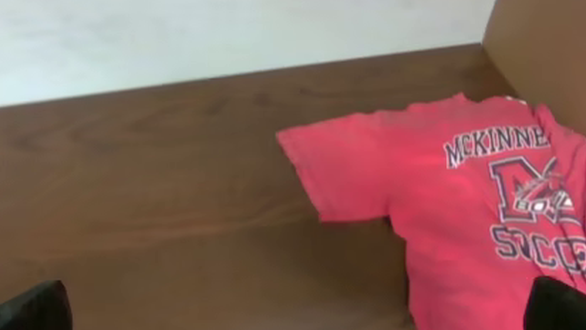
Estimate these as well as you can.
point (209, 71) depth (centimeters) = 87.6
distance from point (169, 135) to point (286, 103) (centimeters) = 21.3
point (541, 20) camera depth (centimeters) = 73.8
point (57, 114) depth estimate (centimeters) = 83.5
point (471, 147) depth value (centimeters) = 67.7
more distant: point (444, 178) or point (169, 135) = point (169, 135)
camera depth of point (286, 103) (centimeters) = 83.4
